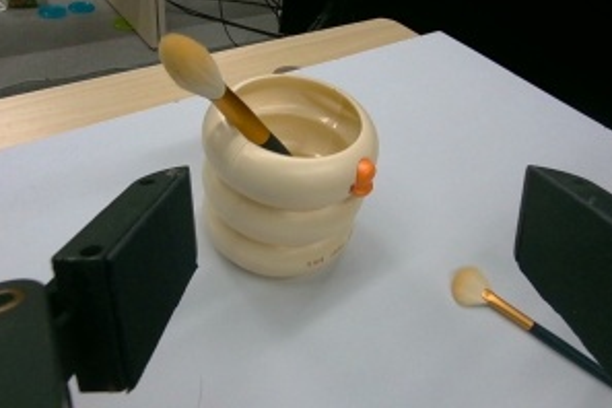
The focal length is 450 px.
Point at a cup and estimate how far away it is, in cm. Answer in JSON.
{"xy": [283, 200], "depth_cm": 23.5}
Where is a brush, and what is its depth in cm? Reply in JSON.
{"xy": [186, 58], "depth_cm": 19.4}
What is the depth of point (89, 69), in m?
1.592
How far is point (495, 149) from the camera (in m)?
0.439
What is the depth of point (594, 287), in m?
0.078
